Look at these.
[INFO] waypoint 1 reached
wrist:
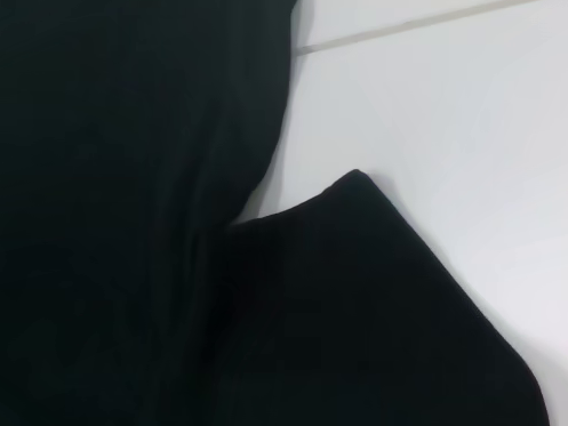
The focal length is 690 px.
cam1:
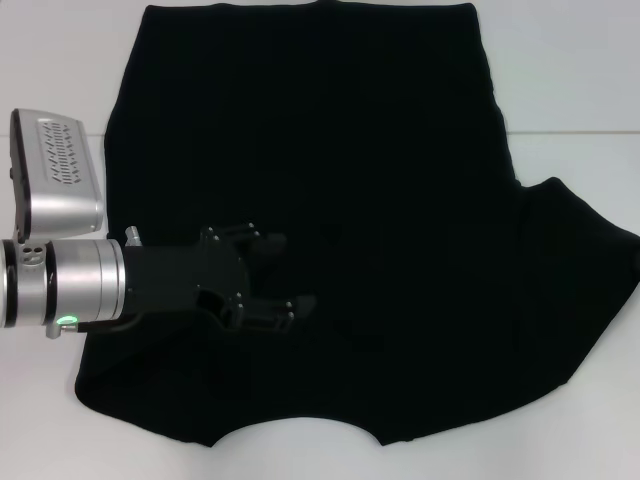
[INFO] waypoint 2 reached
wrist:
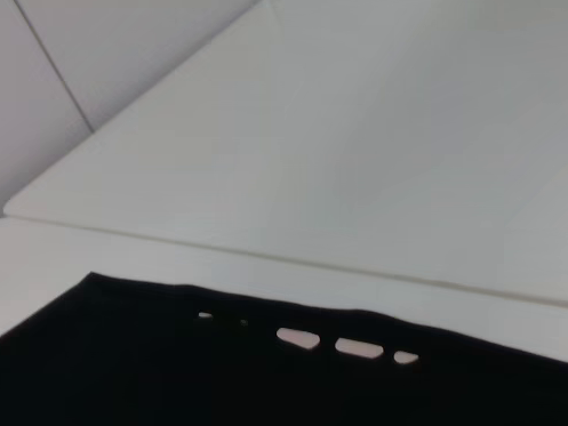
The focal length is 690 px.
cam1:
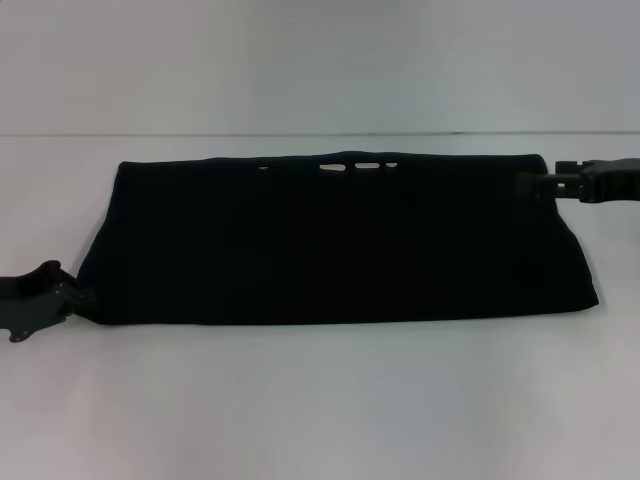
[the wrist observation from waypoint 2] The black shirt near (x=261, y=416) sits 408 mm from the camera.
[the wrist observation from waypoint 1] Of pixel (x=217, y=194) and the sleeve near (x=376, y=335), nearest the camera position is the sleeve near (x=376, y=335).
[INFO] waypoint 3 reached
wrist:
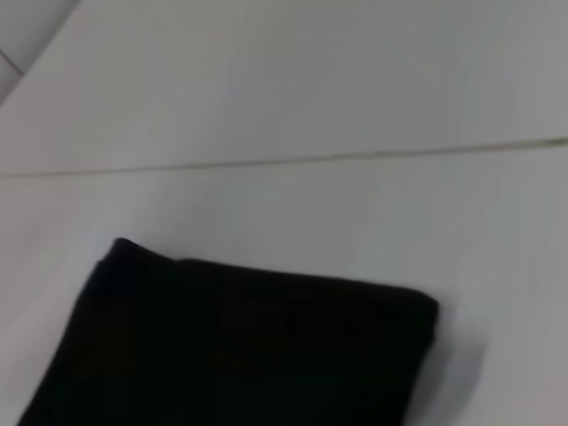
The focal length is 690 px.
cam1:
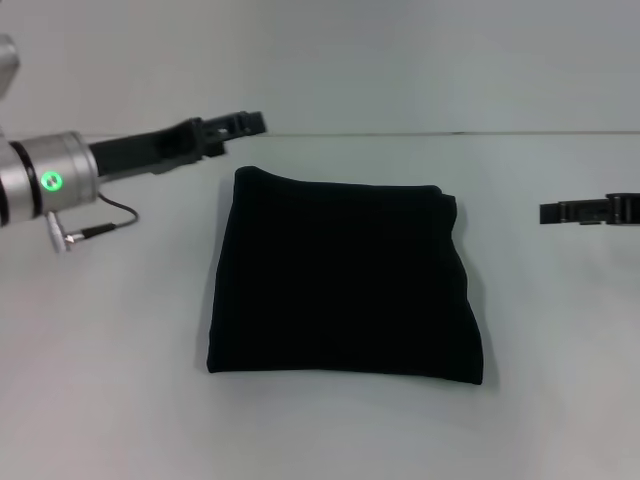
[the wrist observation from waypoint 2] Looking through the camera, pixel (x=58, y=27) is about 912 mm away.
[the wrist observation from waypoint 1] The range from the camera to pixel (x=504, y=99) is 295 mm.
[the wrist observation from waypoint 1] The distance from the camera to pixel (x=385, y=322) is 264 mm.
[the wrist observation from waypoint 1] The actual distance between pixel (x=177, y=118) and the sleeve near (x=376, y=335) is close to 166 mm.
